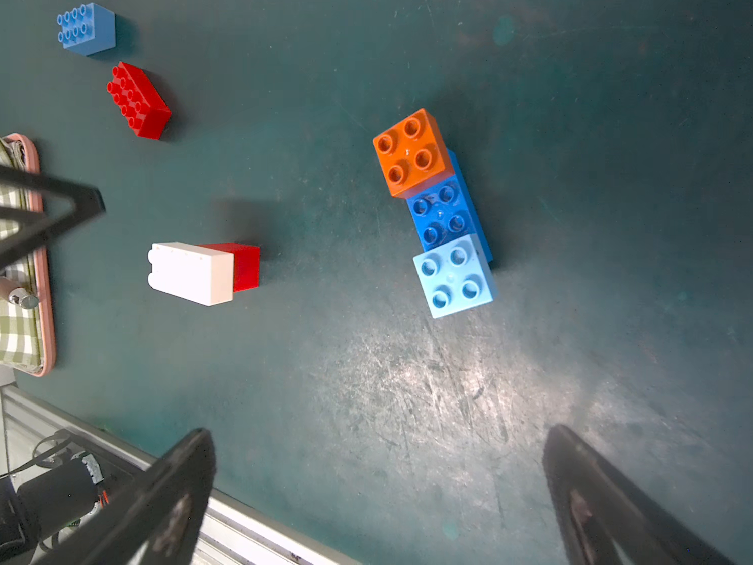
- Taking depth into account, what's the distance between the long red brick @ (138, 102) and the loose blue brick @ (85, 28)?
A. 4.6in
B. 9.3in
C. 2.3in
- A
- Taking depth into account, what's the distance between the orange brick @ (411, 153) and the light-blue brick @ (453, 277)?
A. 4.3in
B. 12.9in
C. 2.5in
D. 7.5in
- C
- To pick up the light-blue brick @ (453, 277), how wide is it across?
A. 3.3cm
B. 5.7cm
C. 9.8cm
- A
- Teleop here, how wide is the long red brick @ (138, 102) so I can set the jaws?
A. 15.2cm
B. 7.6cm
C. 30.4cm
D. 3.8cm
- D
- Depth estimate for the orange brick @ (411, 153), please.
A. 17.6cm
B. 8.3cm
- A
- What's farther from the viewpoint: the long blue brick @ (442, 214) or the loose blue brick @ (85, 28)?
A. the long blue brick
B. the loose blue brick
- B
